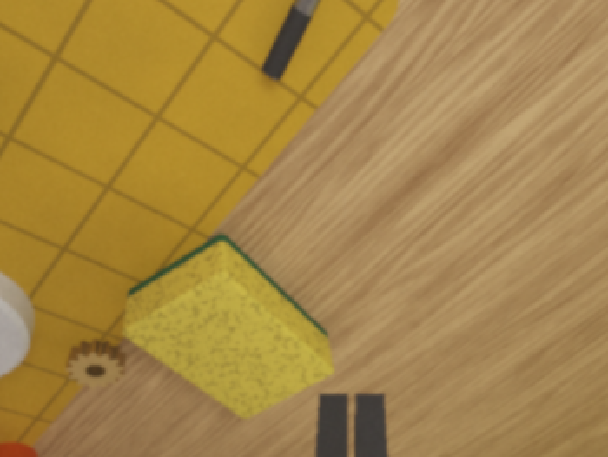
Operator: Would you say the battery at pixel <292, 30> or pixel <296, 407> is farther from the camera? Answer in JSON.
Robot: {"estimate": "pixel <296, 407>"}
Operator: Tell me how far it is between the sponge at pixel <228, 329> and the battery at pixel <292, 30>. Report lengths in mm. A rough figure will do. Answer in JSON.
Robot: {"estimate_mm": 168}
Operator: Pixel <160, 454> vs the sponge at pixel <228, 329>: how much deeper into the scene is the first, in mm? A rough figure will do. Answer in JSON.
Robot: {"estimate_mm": 131}
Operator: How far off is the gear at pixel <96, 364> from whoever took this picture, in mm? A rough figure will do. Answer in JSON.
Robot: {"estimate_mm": 413}
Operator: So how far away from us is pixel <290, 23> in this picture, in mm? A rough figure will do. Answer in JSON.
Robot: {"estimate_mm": 295}
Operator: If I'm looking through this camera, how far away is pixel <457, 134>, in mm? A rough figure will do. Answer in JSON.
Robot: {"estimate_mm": 350}
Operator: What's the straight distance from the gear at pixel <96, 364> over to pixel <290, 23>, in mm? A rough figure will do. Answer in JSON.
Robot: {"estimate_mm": 246}
